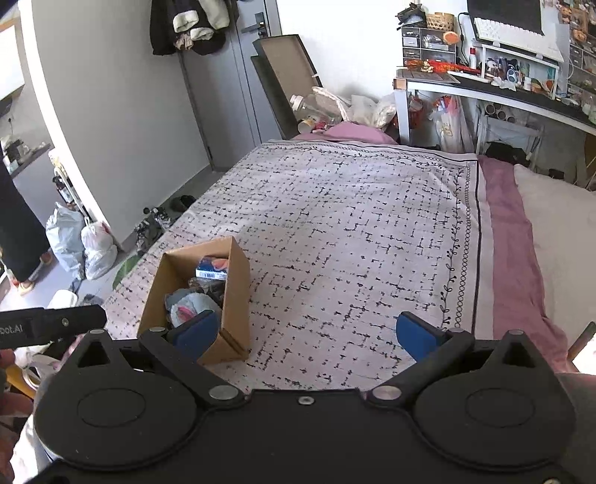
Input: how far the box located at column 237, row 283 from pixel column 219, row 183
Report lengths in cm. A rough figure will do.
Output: Roughly 49 centimeters.
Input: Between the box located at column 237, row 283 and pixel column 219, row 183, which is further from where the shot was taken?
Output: That would be pixel column 219, row 183.
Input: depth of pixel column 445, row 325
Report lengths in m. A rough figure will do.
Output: Around 0.38 meters.
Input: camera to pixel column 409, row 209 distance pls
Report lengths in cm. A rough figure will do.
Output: Somewhere near 58 centimeters.
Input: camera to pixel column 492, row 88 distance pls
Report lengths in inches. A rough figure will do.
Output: Somewhere near 25 inches.
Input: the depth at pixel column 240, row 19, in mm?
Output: Depth: 1095 millimeters.
